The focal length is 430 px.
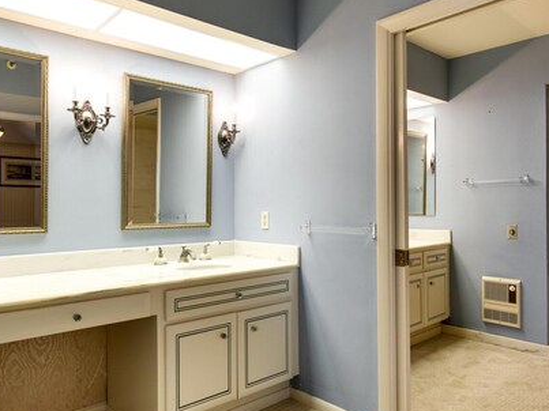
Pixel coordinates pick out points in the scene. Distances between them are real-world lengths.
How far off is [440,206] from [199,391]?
3034 millimetres

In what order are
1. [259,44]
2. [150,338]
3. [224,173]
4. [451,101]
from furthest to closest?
[451,101], [224,173], [259,44], [150,338]

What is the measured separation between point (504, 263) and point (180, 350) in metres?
3.03

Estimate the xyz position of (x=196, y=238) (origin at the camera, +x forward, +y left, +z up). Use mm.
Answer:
(3059, 554, -236)

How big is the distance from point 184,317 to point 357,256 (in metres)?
1.02

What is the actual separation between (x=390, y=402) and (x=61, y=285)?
178cm

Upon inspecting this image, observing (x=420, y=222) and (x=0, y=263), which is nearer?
(x=0, y=263)

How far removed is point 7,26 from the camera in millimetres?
2252

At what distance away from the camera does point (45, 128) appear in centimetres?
238

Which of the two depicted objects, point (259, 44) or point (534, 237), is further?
point (534, 237)

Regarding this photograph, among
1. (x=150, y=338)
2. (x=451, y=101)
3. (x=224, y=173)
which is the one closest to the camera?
(x=150, y=338)

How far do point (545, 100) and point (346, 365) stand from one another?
283 centimetres

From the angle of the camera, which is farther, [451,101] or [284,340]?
[451,101]

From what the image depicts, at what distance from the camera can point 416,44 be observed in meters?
3.87

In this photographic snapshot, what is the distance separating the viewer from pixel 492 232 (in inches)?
155

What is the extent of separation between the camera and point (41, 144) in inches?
93.4

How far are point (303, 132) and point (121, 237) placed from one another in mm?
1326

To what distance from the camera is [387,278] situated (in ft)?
7.68

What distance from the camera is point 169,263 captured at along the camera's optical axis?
282 cm

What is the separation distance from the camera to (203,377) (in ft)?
7.61

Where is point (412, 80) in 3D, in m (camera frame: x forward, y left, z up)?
(3.85, -1.23, 1.12)

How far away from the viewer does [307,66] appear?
276cm

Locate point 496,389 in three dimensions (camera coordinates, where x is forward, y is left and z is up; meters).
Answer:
(2.98, -1.51, -1.26)
